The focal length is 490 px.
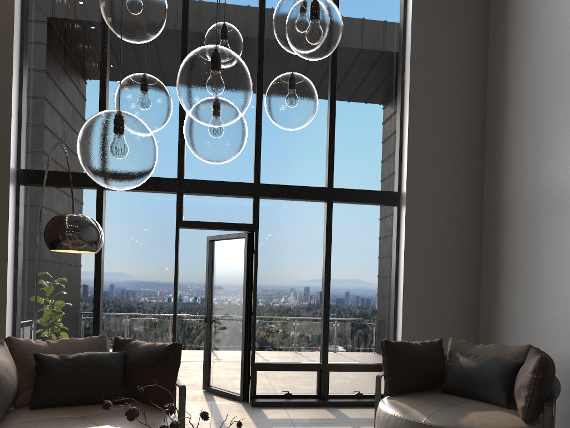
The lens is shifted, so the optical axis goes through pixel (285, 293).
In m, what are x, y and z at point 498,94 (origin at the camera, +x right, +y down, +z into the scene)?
(2.41, -2.25, 5.51)

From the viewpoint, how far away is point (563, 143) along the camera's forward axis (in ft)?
14.6

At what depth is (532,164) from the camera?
16.0 feet

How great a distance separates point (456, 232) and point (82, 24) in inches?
190

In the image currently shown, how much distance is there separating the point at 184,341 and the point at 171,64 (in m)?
5.87

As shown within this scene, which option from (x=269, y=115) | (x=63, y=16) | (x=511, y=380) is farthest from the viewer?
(x=63, y=16)

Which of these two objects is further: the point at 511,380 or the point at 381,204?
the point at 381,204

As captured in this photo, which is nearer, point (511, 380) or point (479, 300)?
point (511, 380)

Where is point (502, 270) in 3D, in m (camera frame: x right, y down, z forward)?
(2.38, -0.25, 5.33)

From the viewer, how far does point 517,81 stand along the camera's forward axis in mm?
5162

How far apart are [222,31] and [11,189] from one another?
4007 mm

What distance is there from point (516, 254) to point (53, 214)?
4.99 meters

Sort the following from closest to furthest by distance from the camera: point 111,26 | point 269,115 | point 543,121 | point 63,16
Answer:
point 111,26 < point 269,115 < point 543,121 < point 63,16

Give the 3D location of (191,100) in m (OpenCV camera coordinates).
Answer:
(-0.28, -0.58, 1.47)

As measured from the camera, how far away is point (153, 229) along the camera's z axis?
5.50 metres

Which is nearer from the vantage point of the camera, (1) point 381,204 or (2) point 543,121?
(2) point 543,121

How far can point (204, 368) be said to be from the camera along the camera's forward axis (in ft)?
20.4

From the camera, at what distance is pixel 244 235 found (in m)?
5.65

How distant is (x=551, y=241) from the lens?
179 inches

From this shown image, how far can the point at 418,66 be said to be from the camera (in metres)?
5.63

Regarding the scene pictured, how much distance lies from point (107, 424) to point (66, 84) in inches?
159

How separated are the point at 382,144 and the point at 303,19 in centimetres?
460

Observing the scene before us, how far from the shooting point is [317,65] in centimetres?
574
